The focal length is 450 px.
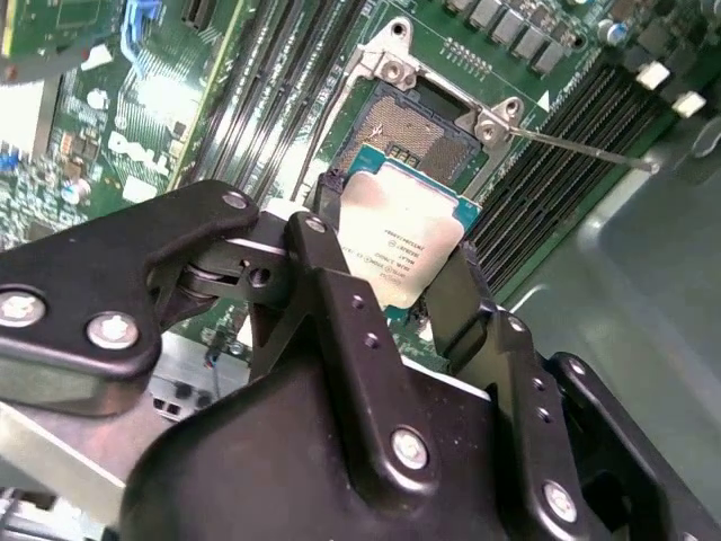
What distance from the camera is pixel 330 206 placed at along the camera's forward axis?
0.130m

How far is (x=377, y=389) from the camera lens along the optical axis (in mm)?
69

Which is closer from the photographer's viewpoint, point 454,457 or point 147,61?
point 454,457

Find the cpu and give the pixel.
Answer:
(408, 224)

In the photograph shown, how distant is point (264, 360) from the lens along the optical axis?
0.102m

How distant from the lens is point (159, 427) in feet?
0.204

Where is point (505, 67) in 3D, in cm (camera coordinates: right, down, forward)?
(5.7, -7.9, 17.5)

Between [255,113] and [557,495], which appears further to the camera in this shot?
[255,113]

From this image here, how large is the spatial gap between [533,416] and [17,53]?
0.504ft

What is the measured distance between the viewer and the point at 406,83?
0.175 meters

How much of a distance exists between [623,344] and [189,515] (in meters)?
0.167

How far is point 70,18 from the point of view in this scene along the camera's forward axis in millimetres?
124

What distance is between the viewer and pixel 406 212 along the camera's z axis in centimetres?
14.4

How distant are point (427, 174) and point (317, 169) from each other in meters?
0.049

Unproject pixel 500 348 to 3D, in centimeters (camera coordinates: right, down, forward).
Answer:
(3.5, 2.0, 10.9)

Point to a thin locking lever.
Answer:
[584,148]

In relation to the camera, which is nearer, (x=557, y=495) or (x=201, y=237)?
(x=557, y=495)

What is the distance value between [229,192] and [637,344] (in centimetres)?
15.1

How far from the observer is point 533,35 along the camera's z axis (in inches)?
6.41
